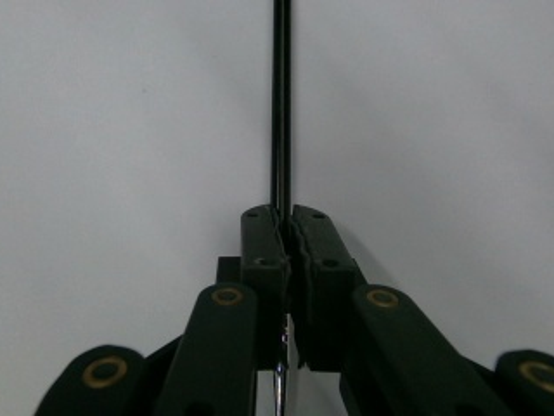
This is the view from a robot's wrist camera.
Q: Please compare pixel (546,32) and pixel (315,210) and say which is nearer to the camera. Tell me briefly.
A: Looks like pixel (315,210).
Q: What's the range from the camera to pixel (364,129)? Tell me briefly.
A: Looks like 0.116 metres.
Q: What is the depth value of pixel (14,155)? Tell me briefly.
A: Approximately 0.111 metres.
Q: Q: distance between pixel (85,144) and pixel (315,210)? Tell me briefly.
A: They're about 0.073 metres apart.
